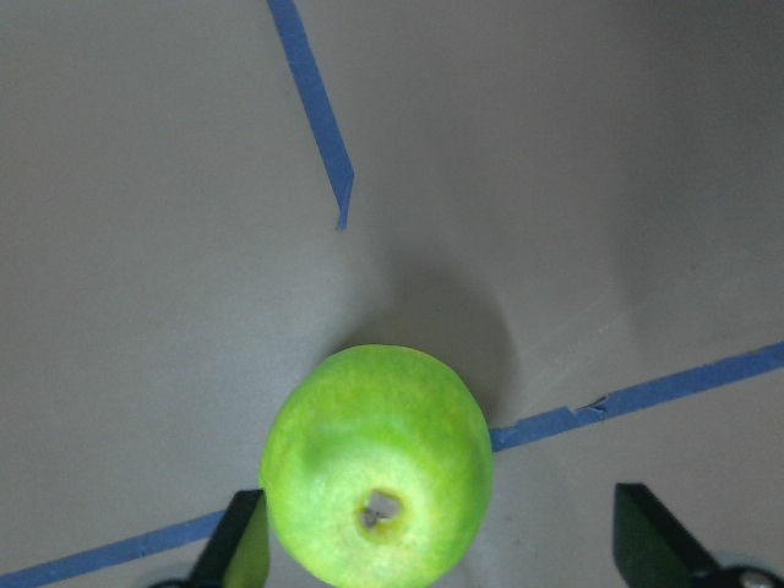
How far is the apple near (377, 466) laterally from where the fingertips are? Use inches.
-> 0.7 in to the left.
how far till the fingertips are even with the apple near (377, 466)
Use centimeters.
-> 0.5 cm.
